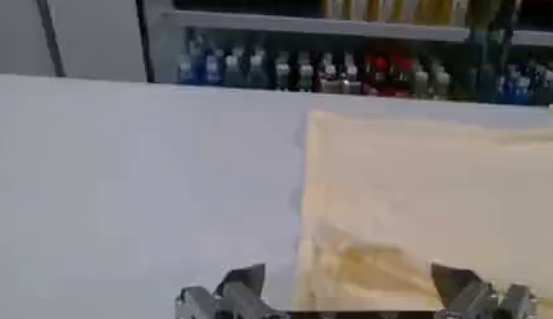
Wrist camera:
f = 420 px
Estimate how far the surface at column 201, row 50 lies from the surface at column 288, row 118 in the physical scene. 1.013 m
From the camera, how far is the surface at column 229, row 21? 1.204 m
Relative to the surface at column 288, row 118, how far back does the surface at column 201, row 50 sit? 0.932 m
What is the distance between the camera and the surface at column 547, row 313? 0.242 m
